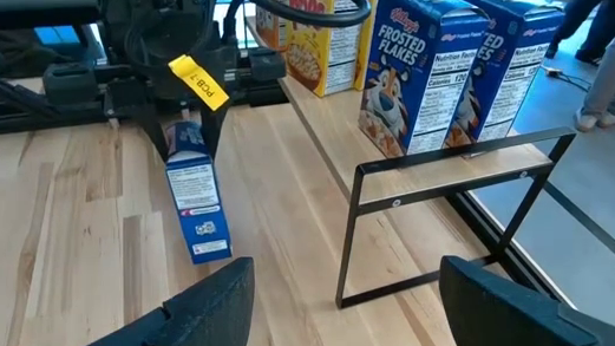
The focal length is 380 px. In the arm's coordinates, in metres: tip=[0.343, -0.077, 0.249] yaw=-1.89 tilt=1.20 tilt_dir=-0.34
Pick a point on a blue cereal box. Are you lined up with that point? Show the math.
Blue cereal box: at (191, 175)
Going straight down, the gripper lands: below the image
Gap right in the image ~ -0.114 m
Gap up in the image ~ 0.195 m
Image right, in the arm's axes = (cos(yaw), sin(yaw)) = (cos(-1.89), sin(-1.89)) = (-0.314, -0.949)
Image up, in the arm's axes = (-sin(yaw), cos(yaw)) = (0.949, -0.314)
Move = gap right * image right + gap up * image up = -0.114 * (-0.314, -0.949) + 0.195 * (0.949, -0.314) = (0.221, 0.047) m
Goal = tip + move = (0.343, -0.077) + (0.221, 0.047) = (0.564, -0.030) m
Distance to move = sqrt(0.221**2 + 0.047**2) = 0.226 m
Lined up (within 0.02 m)? 0.226 >= 0.02, so no
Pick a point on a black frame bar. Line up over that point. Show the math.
Black frame bar: at (495, 236)
Going straight down, the gripper lands: below the image
Gap right in the image ~ 0.214 m
Gap up in the image ~ 0.248 m
Image right, in the arm's axes = (cos(yaw), sin(yaw)) = (cos(-1.89), sin(-1.89)) = (-0.314, -0.949)
Image up, in the arm's axes = (-sin(yaw), cos(yaw)) = (0.949, -0.314)
Move = gap right * image right + gap up * image up = 0.214 * (-0.314, -0.949) + 0.248 * (0.949, -0.314) = (0.168, -0.281) m
Goal = tip + move = (0.343, -0.077) + (0.168, -0.281) = (0.511, -0.358) m
Distance to move = sqrt(0.168**2 + (-0.281)**2) = 0.327 m
Lined up to begin with (within 0.02 m)? 0.327 >= 0.02, so no
